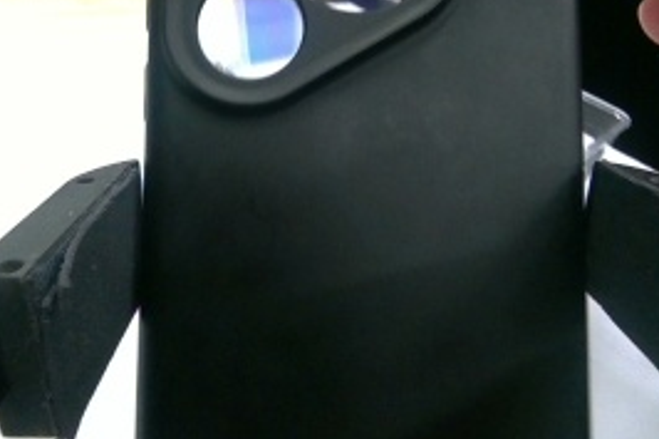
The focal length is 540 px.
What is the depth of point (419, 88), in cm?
8.6
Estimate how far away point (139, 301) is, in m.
0.084
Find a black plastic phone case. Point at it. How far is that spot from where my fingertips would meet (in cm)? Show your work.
Where the fingertips would meet: at (356, 214), depth ≈ 11.2 cm
Black plastic phone case: at (362, 296), depth ≈ 8.1 cm
Ahead = object depth - fingertip depth = 8.1 - 11.2 = -3.1 cm
Right of the fingertips ≈ -0.2 cm
Down from the fingertips ≈ 1.0 cm
Total distance = sqrt(ahead^2 + right^2 + down^2) = sqrt((-3.1)^2 + (-0.2)^2 + 1.0^2) = 3.3 cm
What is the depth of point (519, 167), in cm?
8.5
